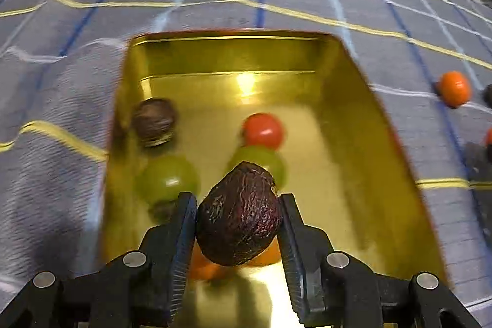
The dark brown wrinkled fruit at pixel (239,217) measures four centimetres across.
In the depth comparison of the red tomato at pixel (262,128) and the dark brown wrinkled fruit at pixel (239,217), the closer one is the dark brown wrinkled fruit.
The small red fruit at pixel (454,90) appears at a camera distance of twenty-six centimetres.
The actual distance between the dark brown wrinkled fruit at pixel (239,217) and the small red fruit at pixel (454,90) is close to twenty-nine centimetres.
